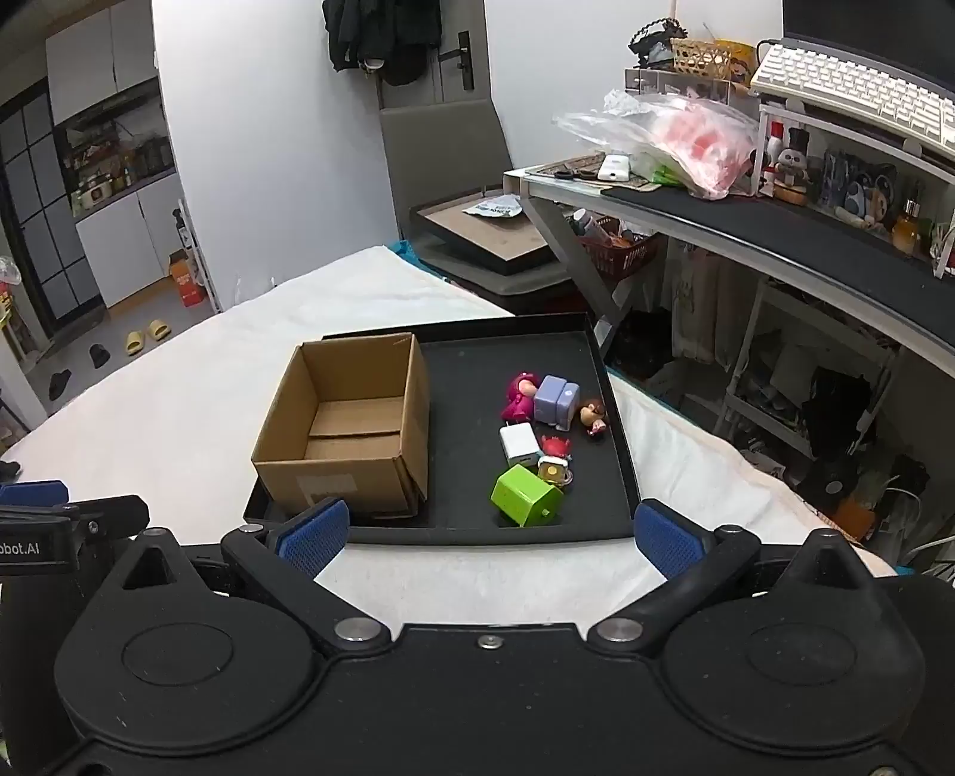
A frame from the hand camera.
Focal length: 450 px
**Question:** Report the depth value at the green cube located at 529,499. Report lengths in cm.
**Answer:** about 40.0 cm

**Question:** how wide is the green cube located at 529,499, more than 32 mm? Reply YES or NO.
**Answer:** YES

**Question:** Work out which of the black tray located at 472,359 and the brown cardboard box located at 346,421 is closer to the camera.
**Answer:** the brown cardboard box

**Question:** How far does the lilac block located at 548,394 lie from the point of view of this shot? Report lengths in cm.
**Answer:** about 51.1 cm

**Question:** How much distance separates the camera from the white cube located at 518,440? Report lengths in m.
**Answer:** about 0.494 m

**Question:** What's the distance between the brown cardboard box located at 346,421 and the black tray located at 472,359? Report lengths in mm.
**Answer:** about 201 mm

